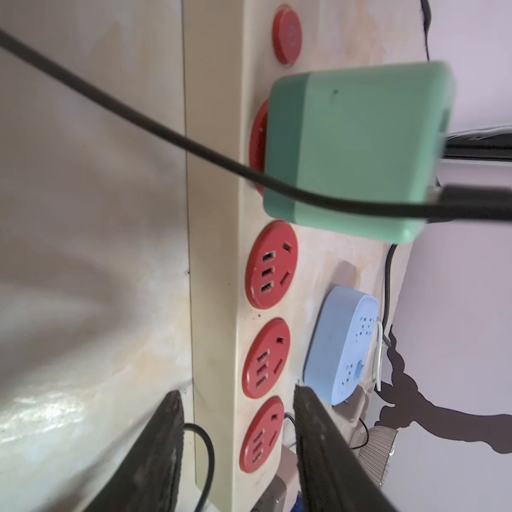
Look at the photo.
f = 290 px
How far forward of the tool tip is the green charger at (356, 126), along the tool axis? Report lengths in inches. 0.6 in forward.
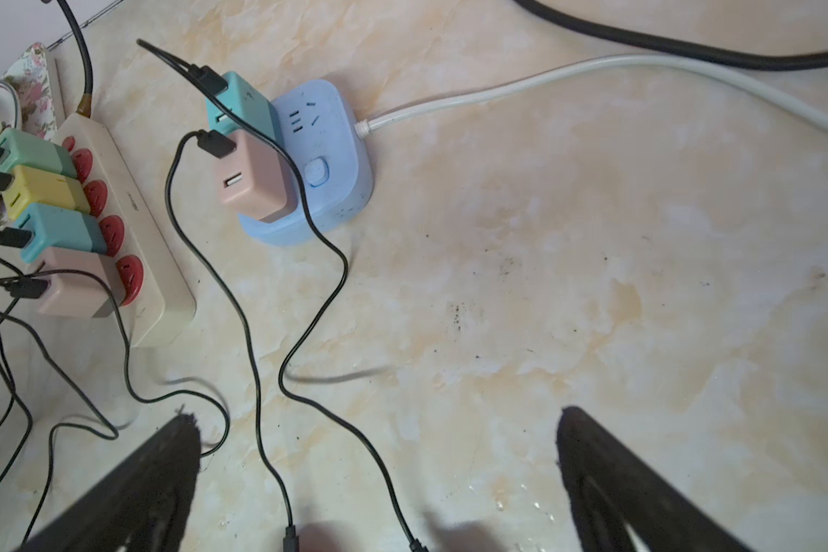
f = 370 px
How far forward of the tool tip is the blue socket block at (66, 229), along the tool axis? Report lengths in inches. 7.1 in forward.
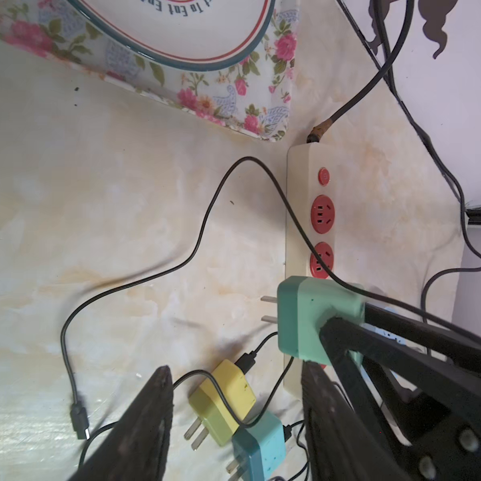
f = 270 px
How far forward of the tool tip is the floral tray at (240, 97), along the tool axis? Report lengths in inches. 7.9 in forward.
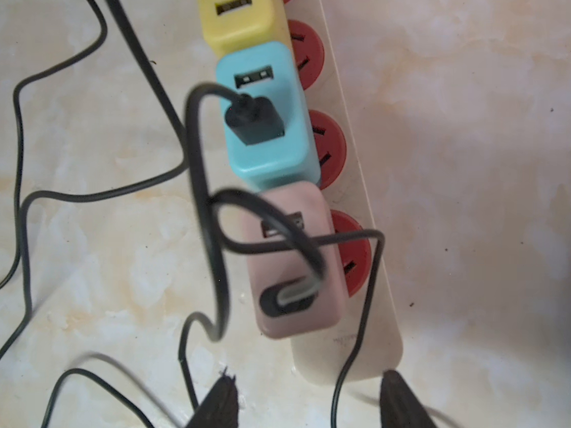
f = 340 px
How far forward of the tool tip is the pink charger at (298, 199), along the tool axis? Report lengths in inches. 1.2 in forward.
